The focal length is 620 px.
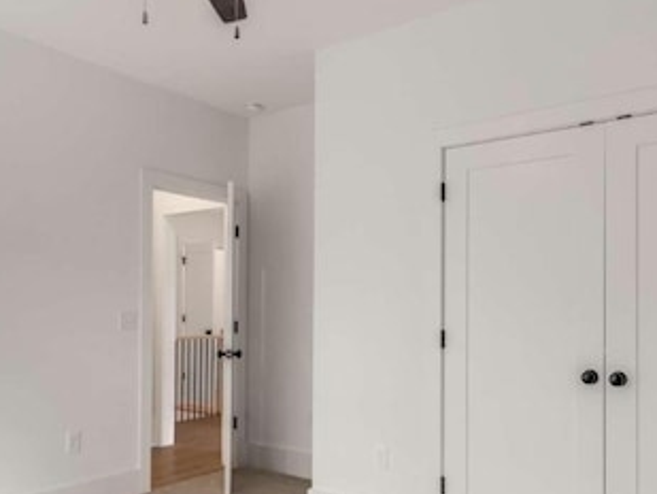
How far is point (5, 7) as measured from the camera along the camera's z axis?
3.31m

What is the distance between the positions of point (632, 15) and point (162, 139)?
294 centimetres

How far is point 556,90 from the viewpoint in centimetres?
300

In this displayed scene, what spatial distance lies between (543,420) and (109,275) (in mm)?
2744

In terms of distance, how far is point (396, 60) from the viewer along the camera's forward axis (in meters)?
3.54

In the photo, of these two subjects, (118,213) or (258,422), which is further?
(258,422)

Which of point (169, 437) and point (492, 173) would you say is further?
point (169, 437)

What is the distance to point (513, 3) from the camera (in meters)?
3.16

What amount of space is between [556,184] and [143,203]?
2637 millimetres

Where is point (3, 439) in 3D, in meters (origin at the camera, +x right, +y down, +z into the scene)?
(-1.84, 1.09, 3.33)

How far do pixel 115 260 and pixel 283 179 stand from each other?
151 centimetres

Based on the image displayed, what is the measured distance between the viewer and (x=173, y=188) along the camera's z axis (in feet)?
14.7

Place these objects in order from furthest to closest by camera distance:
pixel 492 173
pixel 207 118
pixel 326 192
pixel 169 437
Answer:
pixel 169 437 → pixel 207 118 → pixel 326 192 → pixel 492 173

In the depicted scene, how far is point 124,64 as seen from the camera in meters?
4.02

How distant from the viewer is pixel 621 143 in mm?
2794

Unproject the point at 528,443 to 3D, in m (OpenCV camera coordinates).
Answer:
(0.96, 0.95, 2.90)

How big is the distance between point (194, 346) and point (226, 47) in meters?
4.55

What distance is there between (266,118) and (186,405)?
3.89 meters

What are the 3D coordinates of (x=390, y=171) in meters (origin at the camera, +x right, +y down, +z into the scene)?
(0.34, -0.40, 3.50)

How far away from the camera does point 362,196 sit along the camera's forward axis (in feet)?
11.8

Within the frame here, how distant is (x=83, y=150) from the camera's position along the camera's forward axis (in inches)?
154

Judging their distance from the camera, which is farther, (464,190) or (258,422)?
(258,422)

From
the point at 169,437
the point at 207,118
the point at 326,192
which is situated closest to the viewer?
the point at 326,192
